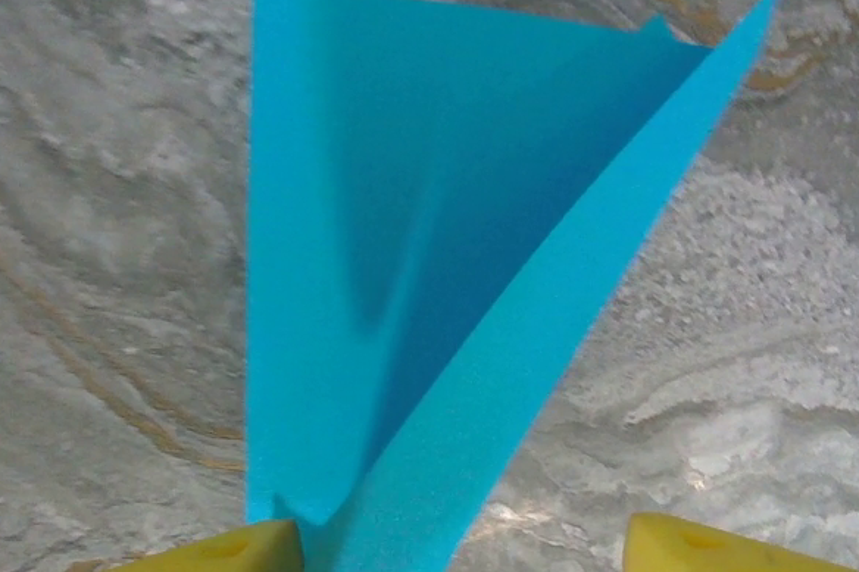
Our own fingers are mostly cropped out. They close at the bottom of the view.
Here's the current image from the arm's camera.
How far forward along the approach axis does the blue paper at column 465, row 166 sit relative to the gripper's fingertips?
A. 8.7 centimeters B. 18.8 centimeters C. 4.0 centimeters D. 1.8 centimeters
C
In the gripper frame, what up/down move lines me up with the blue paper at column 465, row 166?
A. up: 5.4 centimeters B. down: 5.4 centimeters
A
